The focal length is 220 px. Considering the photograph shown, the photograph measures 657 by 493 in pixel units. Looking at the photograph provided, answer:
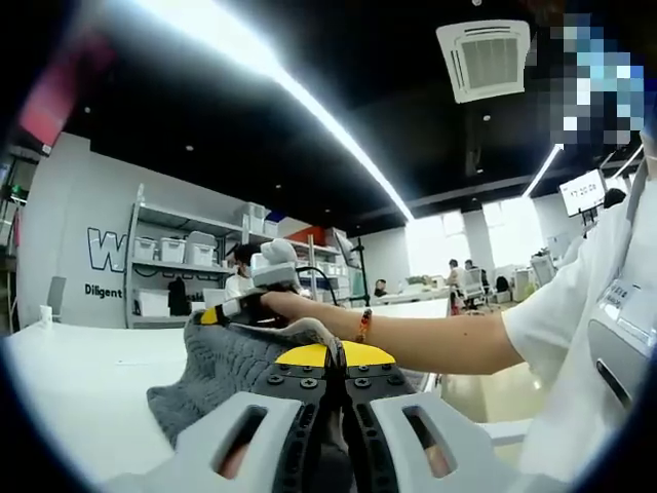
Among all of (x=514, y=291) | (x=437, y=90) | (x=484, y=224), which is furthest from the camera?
(x=484, y=224)

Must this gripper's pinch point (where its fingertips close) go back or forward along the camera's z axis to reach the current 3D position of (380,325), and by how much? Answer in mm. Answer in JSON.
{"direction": "forward", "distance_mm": 115}

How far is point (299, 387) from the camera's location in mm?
68

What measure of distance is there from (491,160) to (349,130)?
114.57 inches

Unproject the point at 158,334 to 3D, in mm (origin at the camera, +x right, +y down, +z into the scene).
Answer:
(-770, 391, 673)

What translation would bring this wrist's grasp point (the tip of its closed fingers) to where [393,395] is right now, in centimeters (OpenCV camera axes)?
(2.4, 0.2, -6.4)

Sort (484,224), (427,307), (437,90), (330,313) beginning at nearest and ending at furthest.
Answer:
(330,313) → (427,307) → (437,90) → (484,224)

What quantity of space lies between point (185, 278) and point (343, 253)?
2.115m

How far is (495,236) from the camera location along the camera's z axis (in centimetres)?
464.7

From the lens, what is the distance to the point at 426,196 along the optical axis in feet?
15.228

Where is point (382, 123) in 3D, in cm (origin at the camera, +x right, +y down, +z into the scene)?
(65.1, -158.2, 244.2)

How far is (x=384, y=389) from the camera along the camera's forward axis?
0.065 m

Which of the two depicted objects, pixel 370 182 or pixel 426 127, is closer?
pixel 426 127

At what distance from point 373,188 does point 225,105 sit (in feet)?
10.086

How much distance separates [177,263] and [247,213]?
1.351 m

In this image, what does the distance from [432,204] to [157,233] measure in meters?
5.659

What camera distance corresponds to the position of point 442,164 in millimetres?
3398

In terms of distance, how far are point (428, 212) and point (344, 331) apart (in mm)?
5939

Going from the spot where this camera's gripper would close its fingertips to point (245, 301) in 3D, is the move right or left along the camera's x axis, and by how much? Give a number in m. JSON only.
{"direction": "left", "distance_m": 0.123}

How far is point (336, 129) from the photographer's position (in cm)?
208.4

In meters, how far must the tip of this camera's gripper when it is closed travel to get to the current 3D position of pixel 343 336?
0.134

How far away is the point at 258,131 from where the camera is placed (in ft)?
7.413

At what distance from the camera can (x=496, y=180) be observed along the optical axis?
379.7 centimetres

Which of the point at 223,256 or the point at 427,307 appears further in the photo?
the point at 223,256

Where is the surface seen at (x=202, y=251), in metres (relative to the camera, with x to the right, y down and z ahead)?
(-1.439, 0.056, 2.113)

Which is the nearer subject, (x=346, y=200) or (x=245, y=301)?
(x=245, y=301)

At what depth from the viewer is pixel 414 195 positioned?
4.565 meters
